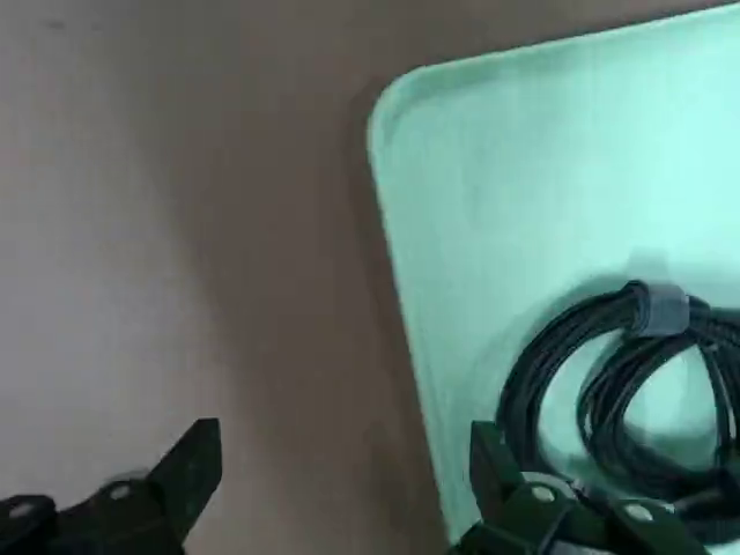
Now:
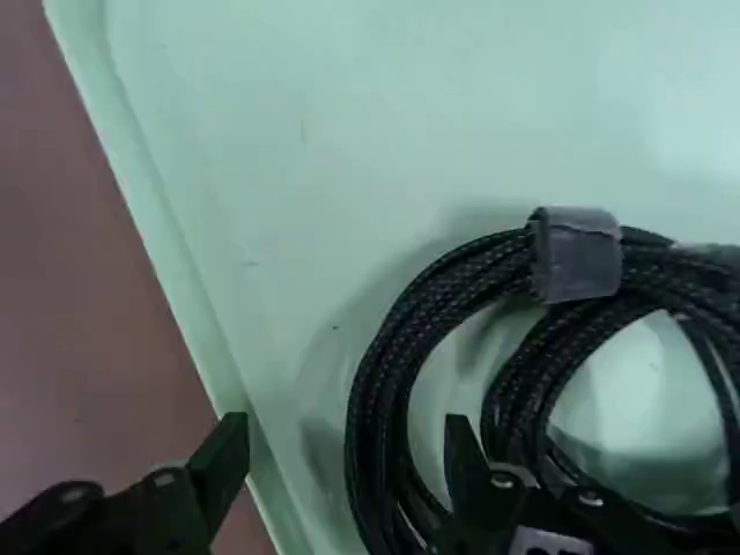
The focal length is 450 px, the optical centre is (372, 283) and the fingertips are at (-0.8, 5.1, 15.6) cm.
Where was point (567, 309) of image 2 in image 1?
[646, 341]
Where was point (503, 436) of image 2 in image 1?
[596, 423]
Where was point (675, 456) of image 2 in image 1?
[687, 434]
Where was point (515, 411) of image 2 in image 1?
[604, 405]
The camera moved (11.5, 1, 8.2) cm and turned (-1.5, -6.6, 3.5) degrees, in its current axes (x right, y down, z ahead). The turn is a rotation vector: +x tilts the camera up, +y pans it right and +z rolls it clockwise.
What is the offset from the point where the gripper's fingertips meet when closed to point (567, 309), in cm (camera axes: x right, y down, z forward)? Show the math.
In image 1: (646, 341)
Lens distortion: small
Corrected for the turn = (646, 341) rotated by (1.5, 6.6, -3.5) degrees = (725, 314)
Shift in x = 725 − 567 = 158 px
Pixels from centre = 725 − 372 = 353 px
Depth = (focal length × move right − pixels from centre × move ahead) / shift = (450 × 11.5 − 353 × 8.2) / 158 = (5175 − 2894.6) / 158 = 2280.4 / 158 = 14.4 cm
Right of the camera = (x − centre x) × depth / focal length = (567 − 372) × 14.4 / 450 = 6.2 cm
Down from the camera = (y − centre y) × depth / focal length = (309 − 283) × 14.4 / 450 = 0.8 cm
Offset = (right, down, depth) − fingertips = (6.2, 0.8, 14.4) − (-0.8, 5.1, 15.6) = (7.0, -4.3, -1.2) cm
Between the fingers? no
